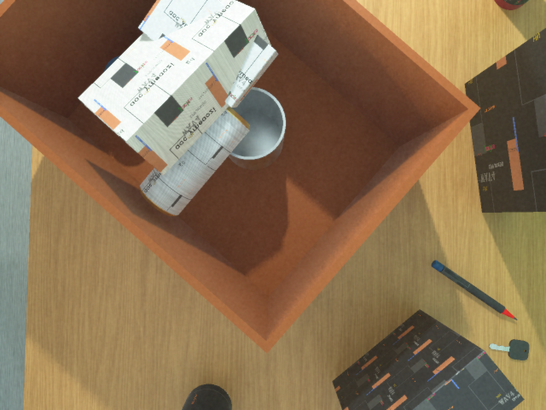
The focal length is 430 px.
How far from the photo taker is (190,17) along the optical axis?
1.376 ft

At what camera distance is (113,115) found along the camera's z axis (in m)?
0.400

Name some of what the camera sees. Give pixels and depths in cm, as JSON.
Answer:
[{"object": "marker", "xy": [471, 289], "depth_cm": 60.3}, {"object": "box", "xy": [175, 83], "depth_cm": 39.1}, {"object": "key", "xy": [514, 349], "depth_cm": 60.9}, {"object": "can", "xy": [194, 165], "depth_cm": 45.4}]

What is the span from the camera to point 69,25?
484 millimetres

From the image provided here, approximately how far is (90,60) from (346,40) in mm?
333

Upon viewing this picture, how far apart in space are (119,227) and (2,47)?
271mm

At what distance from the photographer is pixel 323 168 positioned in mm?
616

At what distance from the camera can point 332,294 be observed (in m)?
0.614

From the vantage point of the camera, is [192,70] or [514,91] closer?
[192,70]

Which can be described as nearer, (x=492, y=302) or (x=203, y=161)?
(x=203, y=161)

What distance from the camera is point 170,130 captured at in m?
0.407

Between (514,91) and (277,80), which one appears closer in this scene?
(514,91)

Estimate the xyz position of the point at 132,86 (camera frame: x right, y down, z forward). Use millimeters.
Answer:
(-133, -112, 409)

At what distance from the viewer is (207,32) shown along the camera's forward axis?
407mm

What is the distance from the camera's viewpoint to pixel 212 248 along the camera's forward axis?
60.6 centimetres

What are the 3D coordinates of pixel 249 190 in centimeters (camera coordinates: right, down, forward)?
(-3.3, -2.1, 61.5)

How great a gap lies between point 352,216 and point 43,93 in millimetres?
408

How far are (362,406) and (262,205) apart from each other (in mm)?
285
